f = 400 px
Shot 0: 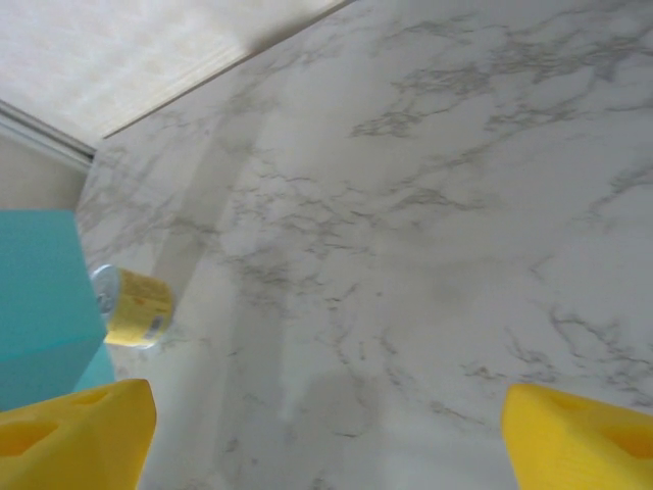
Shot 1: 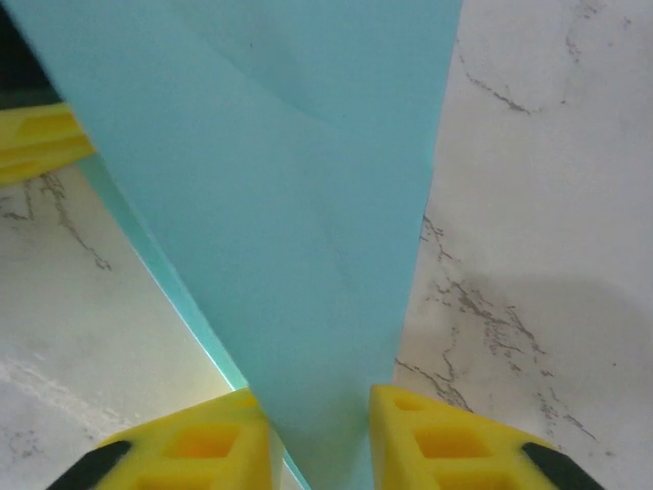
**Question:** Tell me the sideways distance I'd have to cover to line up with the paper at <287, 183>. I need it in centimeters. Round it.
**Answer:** 1 cm to the left

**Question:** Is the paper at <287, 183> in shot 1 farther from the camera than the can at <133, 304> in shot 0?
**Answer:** no

